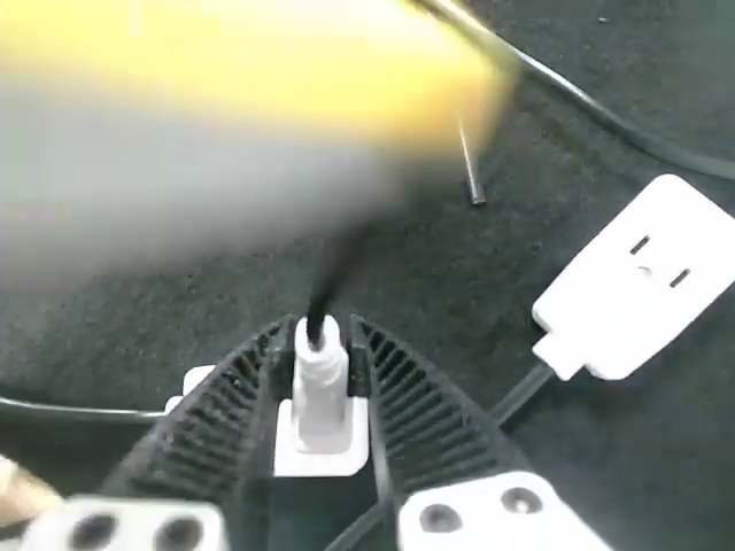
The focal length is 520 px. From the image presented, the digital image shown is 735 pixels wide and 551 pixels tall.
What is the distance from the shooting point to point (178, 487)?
0.267 ft

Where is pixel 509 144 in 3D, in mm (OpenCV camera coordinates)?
(40, -40, 158)

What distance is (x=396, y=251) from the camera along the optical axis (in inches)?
6.20

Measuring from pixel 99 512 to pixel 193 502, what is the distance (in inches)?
0.50

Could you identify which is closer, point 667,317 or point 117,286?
point 667,317

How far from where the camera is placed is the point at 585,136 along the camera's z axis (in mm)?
154

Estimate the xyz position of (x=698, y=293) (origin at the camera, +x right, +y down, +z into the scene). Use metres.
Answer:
(0.086, 0.005, 0.139)

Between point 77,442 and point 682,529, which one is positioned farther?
point 77,442

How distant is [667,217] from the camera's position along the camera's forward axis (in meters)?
0.143

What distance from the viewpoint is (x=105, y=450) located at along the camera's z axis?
15.8 centimetres

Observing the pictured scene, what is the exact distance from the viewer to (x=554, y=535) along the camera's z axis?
0.242ft

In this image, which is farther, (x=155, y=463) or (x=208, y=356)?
(x=208, y=356)

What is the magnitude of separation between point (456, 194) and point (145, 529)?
0.119m

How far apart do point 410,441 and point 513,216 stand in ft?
0.279

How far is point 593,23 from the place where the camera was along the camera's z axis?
0.158 m

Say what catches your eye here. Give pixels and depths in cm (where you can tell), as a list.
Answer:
- black cord (334, 277)
- plug (319, 402): 12.2 cm

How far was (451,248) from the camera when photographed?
0.155m

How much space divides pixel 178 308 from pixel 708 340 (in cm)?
15.4
